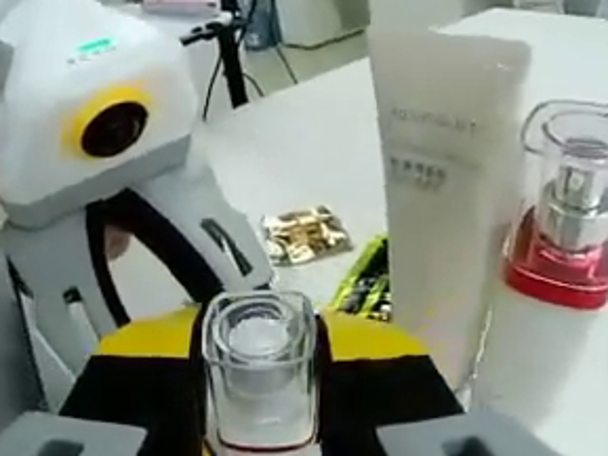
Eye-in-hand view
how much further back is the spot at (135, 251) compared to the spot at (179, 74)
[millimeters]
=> 248
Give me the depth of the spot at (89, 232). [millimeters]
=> 151
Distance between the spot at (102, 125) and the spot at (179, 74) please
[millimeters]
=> 29
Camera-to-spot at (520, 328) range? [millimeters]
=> 131
